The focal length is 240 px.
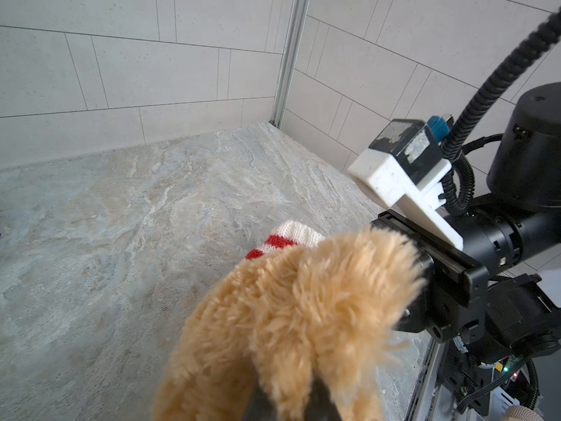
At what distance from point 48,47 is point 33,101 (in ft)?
0.295

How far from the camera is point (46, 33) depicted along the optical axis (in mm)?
418

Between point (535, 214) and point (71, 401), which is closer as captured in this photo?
point (535, 214)

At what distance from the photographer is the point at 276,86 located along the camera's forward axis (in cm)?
83.6

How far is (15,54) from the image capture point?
40.6 cm

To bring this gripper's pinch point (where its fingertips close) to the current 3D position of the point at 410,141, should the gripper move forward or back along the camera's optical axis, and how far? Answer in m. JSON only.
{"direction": "forward", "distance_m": 0.038}

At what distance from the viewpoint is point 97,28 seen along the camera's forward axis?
0.457m

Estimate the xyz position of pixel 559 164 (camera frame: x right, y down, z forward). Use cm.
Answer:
(16.4, -2.5, 13.3)

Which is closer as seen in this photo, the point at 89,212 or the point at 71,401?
the point at 71,401

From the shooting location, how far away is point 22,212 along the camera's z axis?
1.267 feet

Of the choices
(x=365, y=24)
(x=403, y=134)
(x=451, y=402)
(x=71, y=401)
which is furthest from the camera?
(x=365, y=24)

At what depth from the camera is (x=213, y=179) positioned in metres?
0.558

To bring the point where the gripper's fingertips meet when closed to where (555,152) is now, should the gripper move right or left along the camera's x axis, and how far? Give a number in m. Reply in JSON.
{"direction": "right", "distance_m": 0.155}

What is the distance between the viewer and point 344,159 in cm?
79.6

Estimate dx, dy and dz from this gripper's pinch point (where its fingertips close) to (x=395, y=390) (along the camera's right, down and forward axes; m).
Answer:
(0.162, 0.184, 0.224)

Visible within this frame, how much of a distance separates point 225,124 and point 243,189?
31.2 cm

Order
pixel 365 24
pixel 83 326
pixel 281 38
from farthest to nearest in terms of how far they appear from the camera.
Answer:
pixel 281 38 → pixel 365 24 → pixel 83 326

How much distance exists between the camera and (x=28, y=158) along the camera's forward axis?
47.6 centimetres

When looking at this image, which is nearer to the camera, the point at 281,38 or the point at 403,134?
the point at 403,134

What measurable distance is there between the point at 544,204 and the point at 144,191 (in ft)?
1.820

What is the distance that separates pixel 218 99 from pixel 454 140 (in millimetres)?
689

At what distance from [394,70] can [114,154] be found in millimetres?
704

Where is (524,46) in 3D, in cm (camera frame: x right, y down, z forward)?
(11.1, -6.9, 10.6)

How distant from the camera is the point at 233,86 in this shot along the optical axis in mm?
721

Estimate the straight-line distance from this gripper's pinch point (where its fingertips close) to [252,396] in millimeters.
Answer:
31

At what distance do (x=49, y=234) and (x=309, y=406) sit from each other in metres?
0.474

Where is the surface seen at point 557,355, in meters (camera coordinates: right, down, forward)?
(0.537, 0.260, 0.416)
